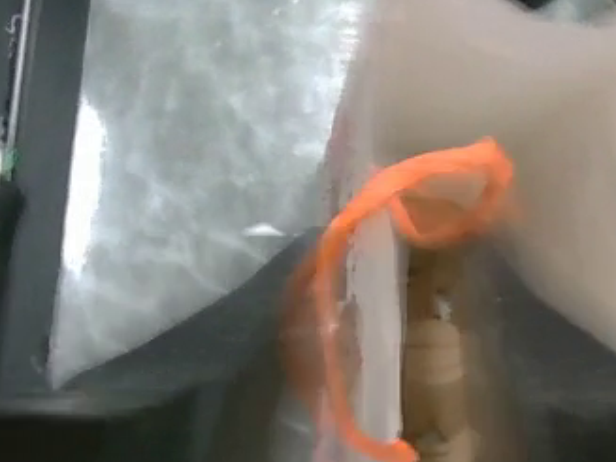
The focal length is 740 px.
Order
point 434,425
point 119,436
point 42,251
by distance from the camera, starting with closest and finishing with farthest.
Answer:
point 119,436, point 434,425, point 42,251

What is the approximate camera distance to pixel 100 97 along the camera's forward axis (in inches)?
18.69

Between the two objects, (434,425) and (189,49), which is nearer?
(434,425)

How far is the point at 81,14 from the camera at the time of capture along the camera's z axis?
1.583 ft

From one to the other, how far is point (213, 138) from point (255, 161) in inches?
1.16

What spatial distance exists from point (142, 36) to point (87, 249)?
5.42 inches

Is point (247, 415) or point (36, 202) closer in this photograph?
point (247, 415)

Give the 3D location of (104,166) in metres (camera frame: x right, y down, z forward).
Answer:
(-0.121, -0.040, 0.469)

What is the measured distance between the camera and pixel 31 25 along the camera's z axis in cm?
47.9

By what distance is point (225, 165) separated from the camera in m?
0.47

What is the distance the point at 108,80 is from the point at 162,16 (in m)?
0.06

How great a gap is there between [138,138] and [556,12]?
12.00 inches

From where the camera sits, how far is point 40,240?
1.511 feet

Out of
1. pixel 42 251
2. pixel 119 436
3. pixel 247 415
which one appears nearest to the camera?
pixel 119 436

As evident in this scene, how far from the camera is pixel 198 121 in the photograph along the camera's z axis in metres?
0.48

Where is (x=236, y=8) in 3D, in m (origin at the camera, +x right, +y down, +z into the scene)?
(-0.047, -0.148, 0.492)

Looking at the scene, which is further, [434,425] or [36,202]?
[36,202]

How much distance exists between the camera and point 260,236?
470 mm

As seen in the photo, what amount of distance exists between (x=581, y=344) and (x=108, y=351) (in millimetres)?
398

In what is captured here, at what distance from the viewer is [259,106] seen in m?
0.48

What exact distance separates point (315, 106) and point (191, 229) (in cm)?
11.1

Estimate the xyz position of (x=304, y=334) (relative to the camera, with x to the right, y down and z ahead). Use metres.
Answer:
(0.000, 0.018, 0.138)

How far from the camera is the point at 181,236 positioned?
0.47 metres
